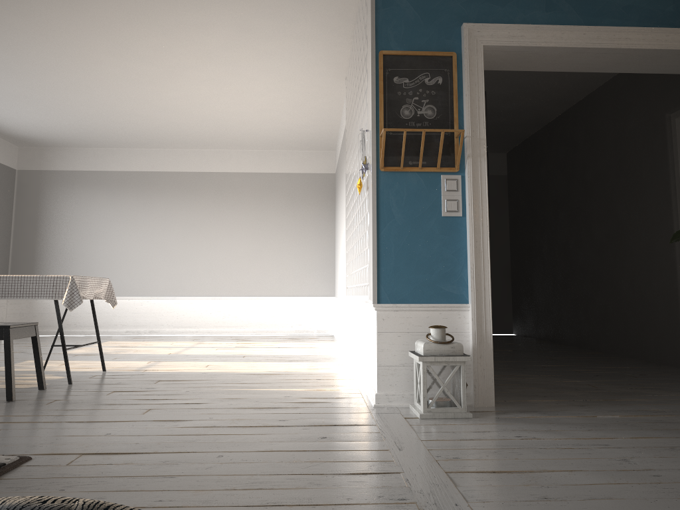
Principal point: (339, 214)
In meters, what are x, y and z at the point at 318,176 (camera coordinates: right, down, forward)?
(-0.36, -0.63, 9.71)

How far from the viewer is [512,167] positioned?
9.57 m

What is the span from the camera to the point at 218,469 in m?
2.21

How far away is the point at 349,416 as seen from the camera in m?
3.19

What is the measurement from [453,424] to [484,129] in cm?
177

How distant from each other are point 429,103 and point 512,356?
3.56 metres

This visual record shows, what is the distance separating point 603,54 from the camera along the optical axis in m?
3.89

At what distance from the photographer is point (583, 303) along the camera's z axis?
23.2 feet

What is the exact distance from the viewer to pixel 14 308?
362 inches

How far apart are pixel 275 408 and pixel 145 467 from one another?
1.22 m

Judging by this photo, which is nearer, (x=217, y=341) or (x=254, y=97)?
(x=254, y=97)

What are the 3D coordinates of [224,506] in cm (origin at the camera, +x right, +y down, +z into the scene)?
(-36, 91, 183)

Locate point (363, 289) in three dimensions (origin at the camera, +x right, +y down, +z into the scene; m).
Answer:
(0.16, 0.52, 4.10)

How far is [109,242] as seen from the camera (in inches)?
370

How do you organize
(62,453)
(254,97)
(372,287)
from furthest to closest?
1. (254,97)
2. (372,287)
3. (62,453)

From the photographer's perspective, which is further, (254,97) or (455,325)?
(254,97)

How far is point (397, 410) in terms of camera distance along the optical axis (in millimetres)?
3327

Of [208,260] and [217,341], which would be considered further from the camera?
[208,260]

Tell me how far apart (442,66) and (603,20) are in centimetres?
112

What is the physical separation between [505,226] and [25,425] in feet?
26.6

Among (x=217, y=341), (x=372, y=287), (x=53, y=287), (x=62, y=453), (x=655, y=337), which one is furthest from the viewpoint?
(x=217, y=341)

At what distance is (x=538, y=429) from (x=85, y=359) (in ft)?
15.1

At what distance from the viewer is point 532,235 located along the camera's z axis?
28.5 ft
